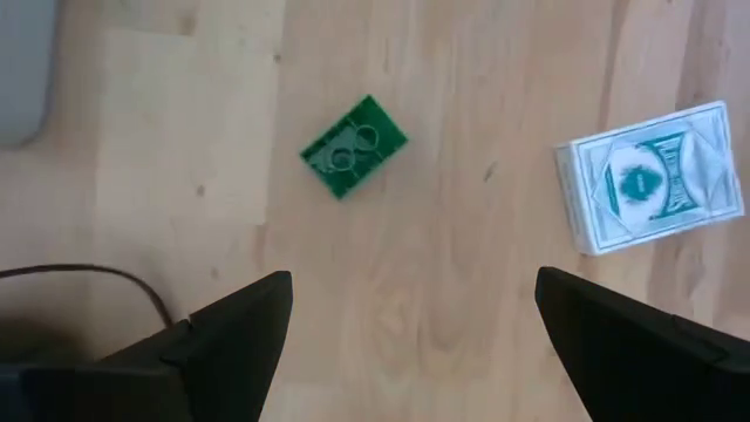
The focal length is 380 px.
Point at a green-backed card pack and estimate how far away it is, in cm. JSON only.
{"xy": [650, 176], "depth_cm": 20.7}
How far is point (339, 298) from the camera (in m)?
0.221
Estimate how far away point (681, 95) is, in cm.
22.5
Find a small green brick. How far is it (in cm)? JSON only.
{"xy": [355, 148], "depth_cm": 19.3}
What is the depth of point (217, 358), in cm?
6.8
